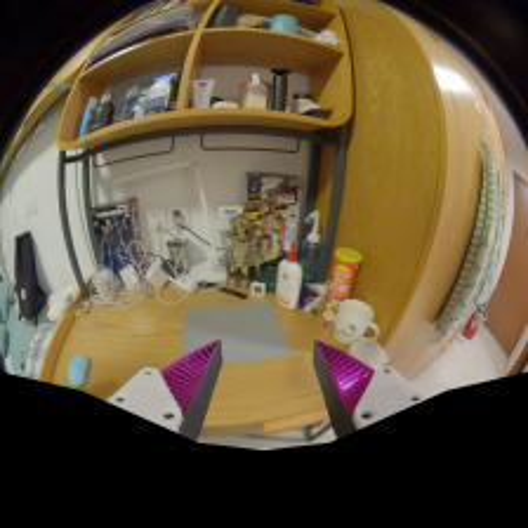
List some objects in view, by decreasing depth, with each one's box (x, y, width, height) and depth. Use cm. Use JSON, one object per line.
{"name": "white desk lamp", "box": [113, 163, 113, 120], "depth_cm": 75.9}
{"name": "clear spray bottle", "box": [302, 210, 21, 73], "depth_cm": 67.0}
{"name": "white power adapter", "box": [146, 262, 24, 28], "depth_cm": 63.5}
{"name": "white power adapter", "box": [120, 264, 21, 26], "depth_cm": 62.6}
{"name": "white glue bottle", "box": [276, 243, 26, 66], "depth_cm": 57.3}
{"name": "gray mat", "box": [184, 302, 106, 61], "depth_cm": 51.7}
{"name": "red chip can", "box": [321, 248, 42, 77], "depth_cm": 45.9}
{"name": "white mug", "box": [335, 299, 45, 45], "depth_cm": 45.4}

